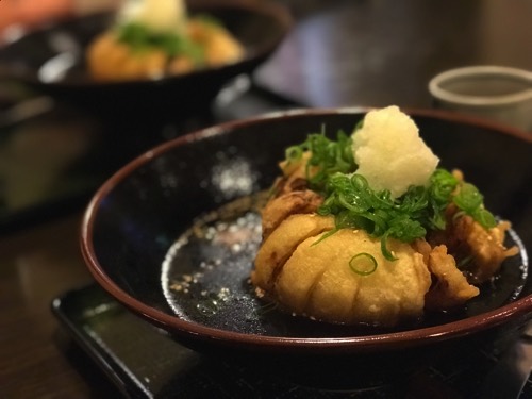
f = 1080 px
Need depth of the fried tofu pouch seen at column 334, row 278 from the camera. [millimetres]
434
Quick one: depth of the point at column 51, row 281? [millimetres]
573
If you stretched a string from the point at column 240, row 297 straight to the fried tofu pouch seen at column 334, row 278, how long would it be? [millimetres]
59
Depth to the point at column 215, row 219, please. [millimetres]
554
